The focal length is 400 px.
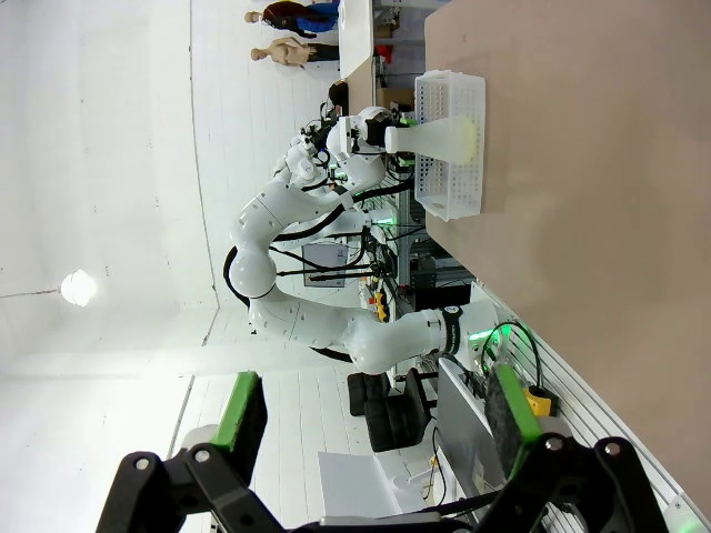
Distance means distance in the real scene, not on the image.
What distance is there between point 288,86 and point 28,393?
14.806ft

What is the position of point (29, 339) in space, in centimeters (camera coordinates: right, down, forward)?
(-440.5, 90.0, 406.9)

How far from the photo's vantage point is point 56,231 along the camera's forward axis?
430.5cm

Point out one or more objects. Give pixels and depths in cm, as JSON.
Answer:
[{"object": "basket", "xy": [454, 184], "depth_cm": 72.9}]

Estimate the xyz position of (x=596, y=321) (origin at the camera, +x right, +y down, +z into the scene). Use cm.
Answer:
(30.5, 6.3, 45.5)

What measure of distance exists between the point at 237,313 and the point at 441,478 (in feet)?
13.600

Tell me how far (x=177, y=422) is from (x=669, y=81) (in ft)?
12.209

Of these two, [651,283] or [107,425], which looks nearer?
[651,283]

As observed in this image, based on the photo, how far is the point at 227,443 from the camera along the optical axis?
9.9 cm

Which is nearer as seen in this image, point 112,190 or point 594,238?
point 594,238

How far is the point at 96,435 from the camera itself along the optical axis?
2.799 metres

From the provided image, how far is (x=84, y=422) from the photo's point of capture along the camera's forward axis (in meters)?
2.923

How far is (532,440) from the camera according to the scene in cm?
9.6

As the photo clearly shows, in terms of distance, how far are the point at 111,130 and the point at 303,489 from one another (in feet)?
14.427

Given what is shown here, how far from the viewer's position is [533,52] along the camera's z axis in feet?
1.649

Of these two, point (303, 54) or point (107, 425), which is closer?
point (107, 425)

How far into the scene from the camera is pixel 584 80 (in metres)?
0.411

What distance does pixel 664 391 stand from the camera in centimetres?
33.1
